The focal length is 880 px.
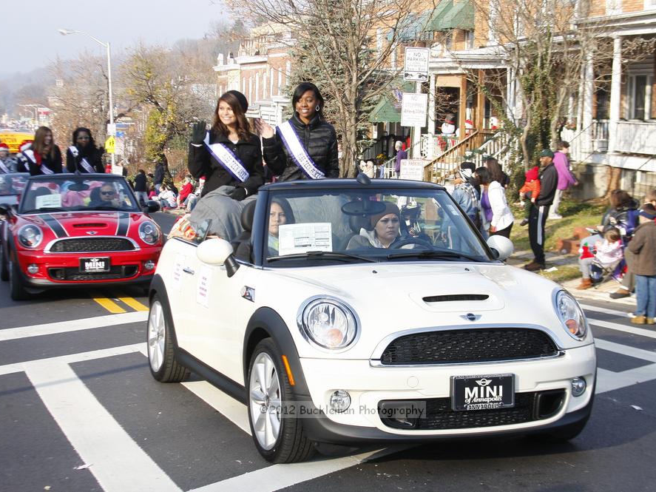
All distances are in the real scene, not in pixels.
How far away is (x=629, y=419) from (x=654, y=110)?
20785mm

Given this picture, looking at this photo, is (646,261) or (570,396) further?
(646,261)

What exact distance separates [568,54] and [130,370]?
1726 cm

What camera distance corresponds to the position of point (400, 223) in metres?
6.06

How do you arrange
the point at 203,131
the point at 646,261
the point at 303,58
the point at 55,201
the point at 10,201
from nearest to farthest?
the point at 203,131, the point at 646,261, the point at 55,201, the point at 10,201, the point at 303,58

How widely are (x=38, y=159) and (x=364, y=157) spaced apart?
27864mm

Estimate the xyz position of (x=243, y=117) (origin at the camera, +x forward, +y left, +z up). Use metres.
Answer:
(8.63, 0.83, 1.27)

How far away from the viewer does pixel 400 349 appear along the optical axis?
470 centimetres

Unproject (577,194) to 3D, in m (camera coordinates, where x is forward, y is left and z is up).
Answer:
(23.83, -6.81, 1.42)

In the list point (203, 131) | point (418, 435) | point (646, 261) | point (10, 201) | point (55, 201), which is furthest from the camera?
point (10, 201)

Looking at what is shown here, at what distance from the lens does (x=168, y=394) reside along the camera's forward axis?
7.00m

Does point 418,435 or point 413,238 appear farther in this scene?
point 413,238

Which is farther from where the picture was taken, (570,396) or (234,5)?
(234,5)

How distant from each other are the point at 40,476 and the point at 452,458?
2457 mm

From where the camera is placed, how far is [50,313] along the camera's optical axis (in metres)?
11.0

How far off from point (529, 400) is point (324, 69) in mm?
17404

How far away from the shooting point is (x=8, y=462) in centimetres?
546

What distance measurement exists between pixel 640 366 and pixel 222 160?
14.5ft

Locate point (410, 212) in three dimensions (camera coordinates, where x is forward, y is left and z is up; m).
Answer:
(6.15, -0.58, 0.23)

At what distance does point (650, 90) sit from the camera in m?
25.4

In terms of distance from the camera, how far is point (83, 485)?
197 inches

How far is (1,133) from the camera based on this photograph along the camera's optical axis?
47.5 m

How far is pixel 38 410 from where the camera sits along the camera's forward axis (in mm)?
6656
